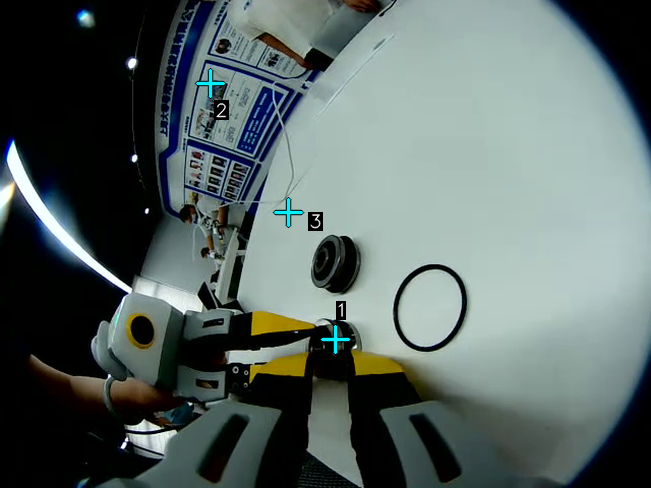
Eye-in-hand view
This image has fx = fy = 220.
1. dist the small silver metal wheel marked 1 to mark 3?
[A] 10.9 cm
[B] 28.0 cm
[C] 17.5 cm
B
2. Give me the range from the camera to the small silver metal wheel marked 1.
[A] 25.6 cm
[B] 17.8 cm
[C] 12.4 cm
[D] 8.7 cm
C
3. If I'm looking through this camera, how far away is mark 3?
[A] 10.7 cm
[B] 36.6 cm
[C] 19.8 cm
B
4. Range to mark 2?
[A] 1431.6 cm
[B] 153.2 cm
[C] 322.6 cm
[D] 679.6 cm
B
